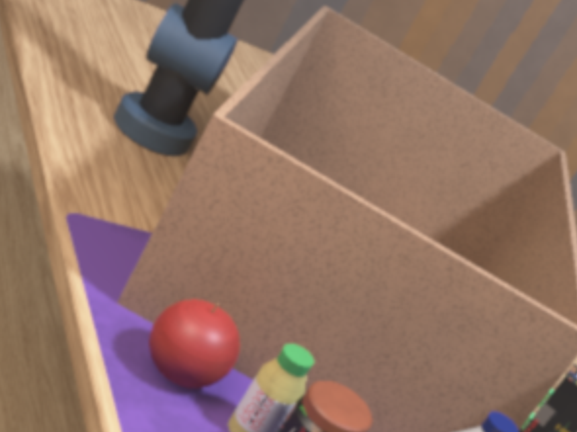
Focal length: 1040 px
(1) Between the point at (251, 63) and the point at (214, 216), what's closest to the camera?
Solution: The point at (214, 216) is the nearer one.
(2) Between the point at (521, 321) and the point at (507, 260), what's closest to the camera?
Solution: The point at (521, 321) is the nearer one.
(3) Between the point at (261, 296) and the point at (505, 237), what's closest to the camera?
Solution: The point at (261, 296) is the nearer one.
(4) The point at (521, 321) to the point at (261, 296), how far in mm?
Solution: Just about 246 millimeters.
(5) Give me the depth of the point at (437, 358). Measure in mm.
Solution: Somewhere near 979 millimeters.
